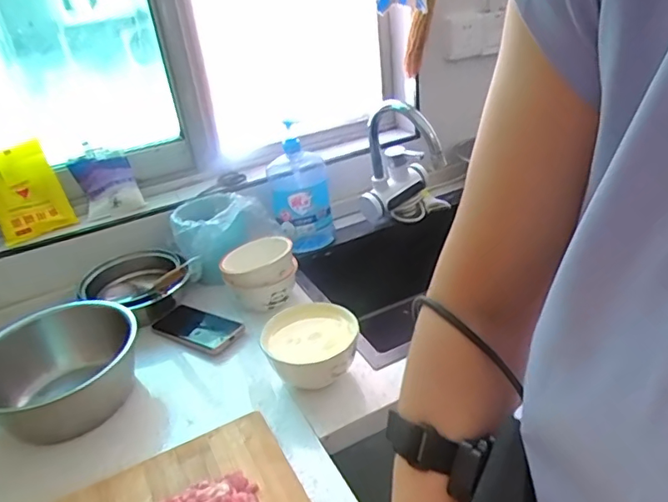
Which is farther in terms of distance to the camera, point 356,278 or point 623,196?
point 356,278

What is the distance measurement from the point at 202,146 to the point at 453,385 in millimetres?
893

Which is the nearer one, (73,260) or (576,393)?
(576,393)

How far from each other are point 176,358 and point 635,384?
781 mm

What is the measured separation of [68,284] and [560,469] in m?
0.918

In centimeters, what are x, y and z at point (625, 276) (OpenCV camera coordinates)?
(12.0, 1.0, 21.4)

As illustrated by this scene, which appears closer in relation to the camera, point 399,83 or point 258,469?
point 258,469

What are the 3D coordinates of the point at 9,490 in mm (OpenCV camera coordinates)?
(-401, 296, 641)

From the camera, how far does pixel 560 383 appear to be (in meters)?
0.251

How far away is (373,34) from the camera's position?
1.820 meters

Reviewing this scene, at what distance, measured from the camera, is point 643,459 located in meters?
0.218

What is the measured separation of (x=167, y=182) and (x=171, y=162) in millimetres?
43

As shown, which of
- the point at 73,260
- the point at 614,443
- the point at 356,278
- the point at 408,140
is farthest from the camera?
the point at 408,140

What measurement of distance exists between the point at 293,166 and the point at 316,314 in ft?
1.302

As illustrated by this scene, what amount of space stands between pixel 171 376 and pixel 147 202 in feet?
1.113

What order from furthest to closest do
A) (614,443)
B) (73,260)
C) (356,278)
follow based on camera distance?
(356,278)
(73,260)
(614,443)

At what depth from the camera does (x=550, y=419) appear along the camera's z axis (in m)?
0.265

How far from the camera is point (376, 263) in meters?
1.113

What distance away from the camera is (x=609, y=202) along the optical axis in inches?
8.36

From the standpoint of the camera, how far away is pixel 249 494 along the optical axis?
56.7 cm

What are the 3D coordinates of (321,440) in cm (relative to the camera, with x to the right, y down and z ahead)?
(-1.6, 24.9, 68.1)

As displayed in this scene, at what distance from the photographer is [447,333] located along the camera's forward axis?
35.0 centimetres

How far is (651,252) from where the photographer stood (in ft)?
0.664
